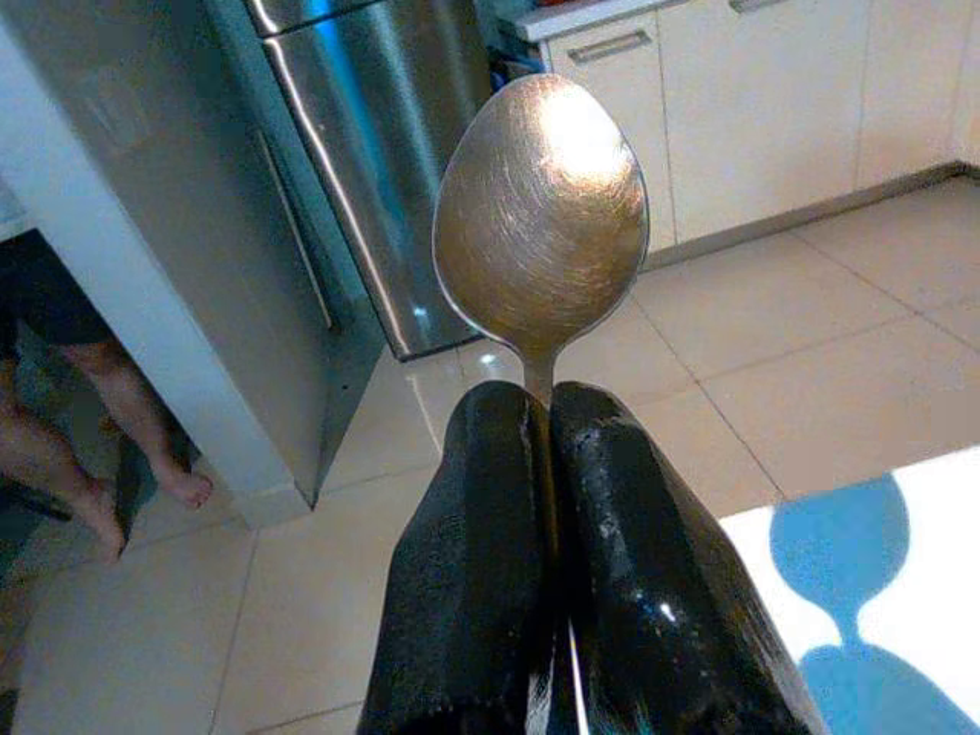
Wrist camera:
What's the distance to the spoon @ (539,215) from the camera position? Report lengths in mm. 122 mm
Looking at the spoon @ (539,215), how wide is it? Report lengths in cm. 4.5 cm
